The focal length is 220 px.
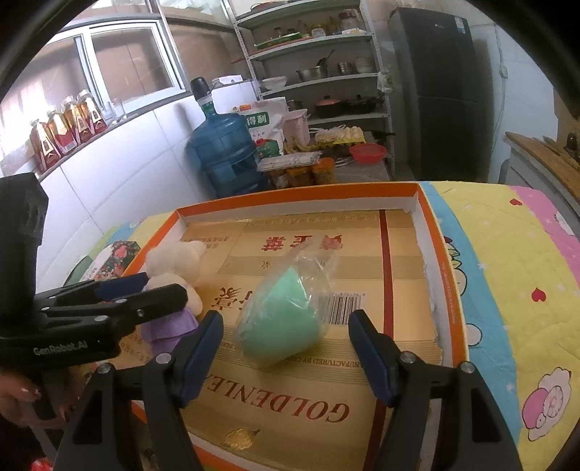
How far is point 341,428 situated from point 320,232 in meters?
0.163

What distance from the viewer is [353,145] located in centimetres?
109.7

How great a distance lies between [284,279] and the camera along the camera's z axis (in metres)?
0.108

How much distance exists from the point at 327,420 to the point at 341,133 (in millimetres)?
1327

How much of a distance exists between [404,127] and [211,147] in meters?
1.711

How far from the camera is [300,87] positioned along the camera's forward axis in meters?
1.560

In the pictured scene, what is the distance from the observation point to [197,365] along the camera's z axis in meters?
0.073

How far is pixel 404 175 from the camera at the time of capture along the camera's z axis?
1708 mm

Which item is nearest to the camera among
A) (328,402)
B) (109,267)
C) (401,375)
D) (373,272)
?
(401,375)

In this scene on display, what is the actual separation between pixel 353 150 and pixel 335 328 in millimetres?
1037

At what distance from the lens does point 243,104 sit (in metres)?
1.262

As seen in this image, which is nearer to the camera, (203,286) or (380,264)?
(380,264)

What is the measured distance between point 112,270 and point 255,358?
0.654 ft

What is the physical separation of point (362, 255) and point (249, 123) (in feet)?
3.817

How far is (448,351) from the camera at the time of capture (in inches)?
3.48

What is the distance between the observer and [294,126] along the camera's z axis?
1138 millimetres

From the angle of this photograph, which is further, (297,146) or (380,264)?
(297,146)

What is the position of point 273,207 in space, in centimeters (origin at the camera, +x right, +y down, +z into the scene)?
(-1.5, -5.0, 23.7)

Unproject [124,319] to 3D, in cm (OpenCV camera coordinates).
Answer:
(-8.6, 3.5, 9.1)

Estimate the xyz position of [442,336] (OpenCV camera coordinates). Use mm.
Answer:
(91, 49, 100)

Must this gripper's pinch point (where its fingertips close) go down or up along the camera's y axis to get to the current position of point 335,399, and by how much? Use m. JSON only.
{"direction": "down", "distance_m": 0.044}

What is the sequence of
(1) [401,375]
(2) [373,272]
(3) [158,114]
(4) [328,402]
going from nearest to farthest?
(1) [401,375] → (4) [328,402] → (2) [373,272] → (3) [158,114]

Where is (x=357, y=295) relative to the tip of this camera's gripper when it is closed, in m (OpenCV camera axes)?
(0.047, -0.007, 0.016)

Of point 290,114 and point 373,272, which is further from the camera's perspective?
point 290,114

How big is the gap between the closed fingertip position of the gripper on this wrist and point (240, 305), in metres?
0.054

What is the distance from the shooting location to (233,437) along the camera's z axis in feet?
0.316

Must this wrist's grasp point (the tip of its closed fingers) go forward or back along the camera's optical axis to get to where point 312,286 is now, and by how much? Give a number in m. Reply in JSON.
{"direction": "back", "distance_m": 0.021}
